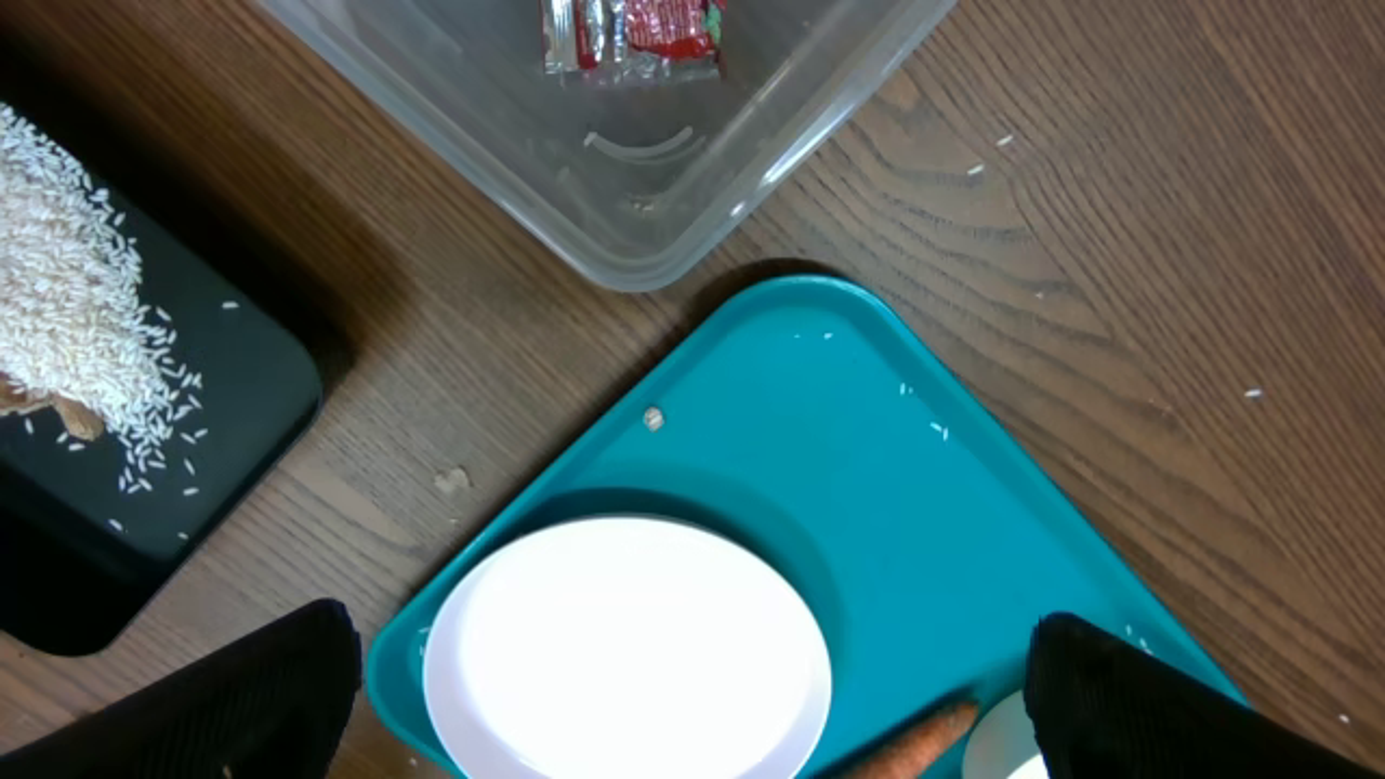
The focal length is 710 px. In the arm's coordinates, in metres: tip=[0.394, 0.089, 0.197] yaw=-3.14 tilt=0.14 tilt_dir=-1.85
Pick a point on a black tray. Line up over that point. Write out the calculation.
Black tray: pixel (83, 570)
Where the gripper would land: (672, 318)
Offset right in the picture ~ -0.267 m
Offset up in the picture ~ -0.117 m
Picture right, in the arm's axes = (cos(yaw), sin(yaw)) = (cos(-3.14), sin(-3.14)) = (-1.000, -0.002)
Picture up, in the arm's axes = (-sin(yaw), cos(yaw)) = (0.002, -1.000)
Move = offset right * picture right + offset up * picture up = -0.267 * (-1.000, -0.002) + (-0.117) * (0.002, -1.000) = (0.267, 0.118) m
Target = tip + move = (0.394, 0.089) + (0.267, 0.118) = (0.661, 0.207) m
Distance to move = sqrt(0.267**2 + 0.118**2) = 0.292 m
Lined up to begin with (within 0.02 m)? 0.292 >= 0.02, so no
